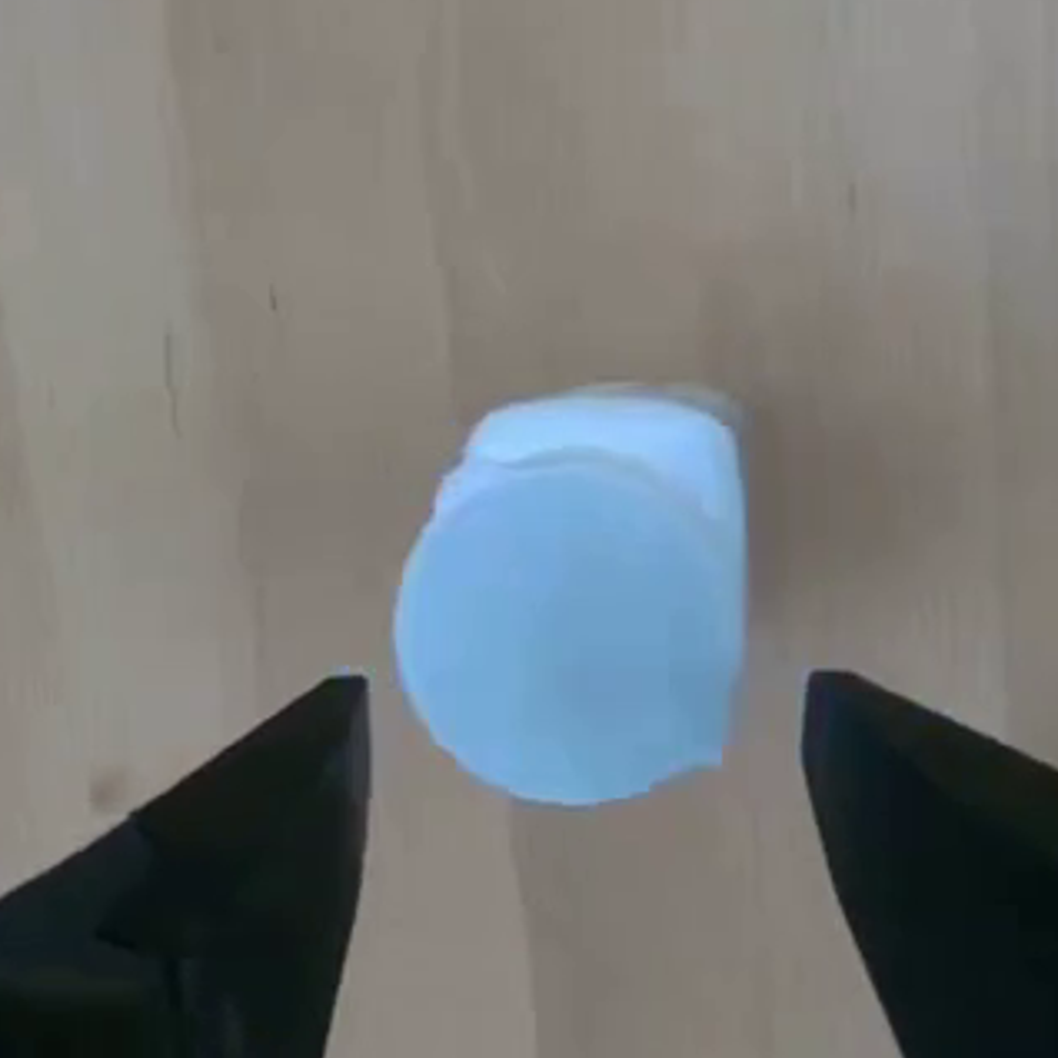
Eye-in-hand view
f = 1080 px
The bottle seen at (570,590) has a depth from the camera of 11.6 cm.
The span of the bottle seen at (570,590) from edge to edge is 3.7 cm.
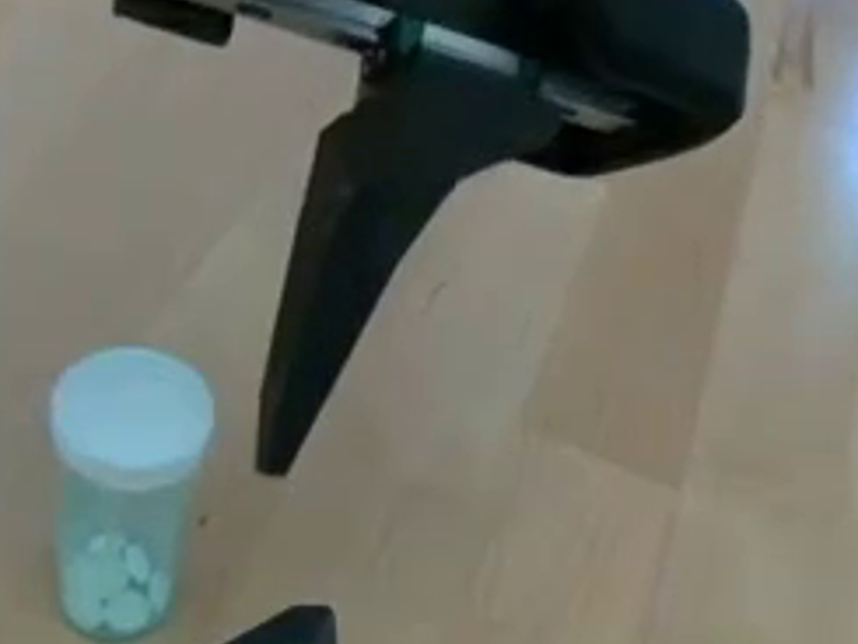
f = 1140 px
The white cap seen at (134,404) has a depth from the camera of 18.9 cm.
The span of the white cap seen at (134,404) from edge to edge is 2.5 cm.
